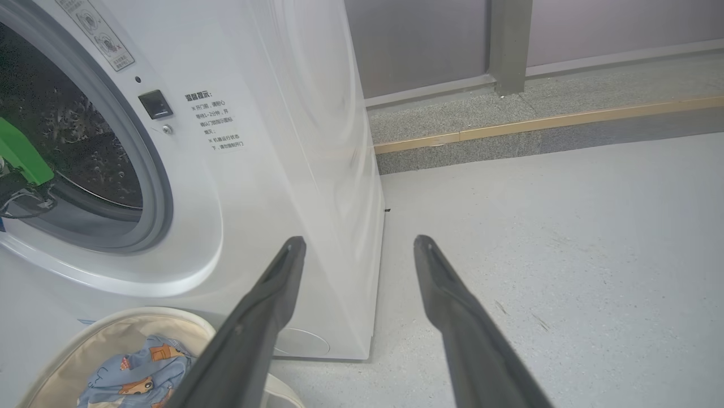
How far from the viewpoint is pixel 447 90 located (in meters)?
1.064

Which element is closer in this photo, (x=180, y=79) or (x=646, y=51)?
(x=180, y=79)

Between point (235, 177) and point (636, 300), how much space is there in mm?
645

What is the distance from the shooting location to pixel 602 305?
0.461m

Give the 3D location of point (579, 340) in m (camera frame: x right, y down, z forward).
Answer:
(0.349, 0.219, 0.429)

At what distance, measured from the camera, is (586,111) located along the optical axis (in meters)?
0.775

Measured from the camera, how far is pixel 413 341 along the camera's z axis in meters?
0.491

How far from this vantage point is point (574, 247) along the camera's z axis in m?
0.566

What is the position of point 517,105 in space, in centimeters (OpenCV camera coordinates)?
(51.3, -31.8, 90.0)

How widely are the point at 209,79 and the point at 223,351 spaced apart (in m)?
0.199

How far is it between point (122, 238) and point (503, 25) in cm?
111.4

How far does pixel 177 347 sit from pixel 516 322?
1.829 ft

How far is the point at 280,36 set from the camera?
0.253 metres

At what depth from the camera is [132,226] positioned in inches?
14.75

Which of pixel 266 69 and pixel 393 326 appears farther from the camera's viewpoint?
pixel 393 326

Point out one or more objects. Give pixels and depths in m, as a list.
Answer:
- wall (425, 39): 1.030 m
- washing machine (272, 170): 0.242 m

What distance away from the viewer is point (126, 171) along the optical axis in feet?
1.300

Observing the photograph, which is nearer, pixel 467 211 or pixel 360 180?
pixel 360 180
